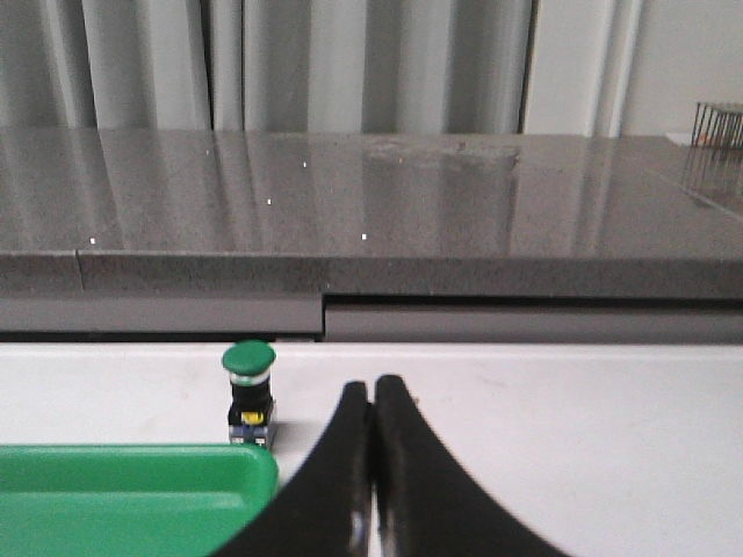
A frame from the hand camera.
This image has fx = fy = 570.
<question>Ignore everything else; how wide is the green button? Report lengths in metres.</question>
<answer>0.037 meters</answer>
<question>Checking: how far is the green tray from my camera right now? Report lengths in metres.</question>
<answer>0.392 meters</answer>
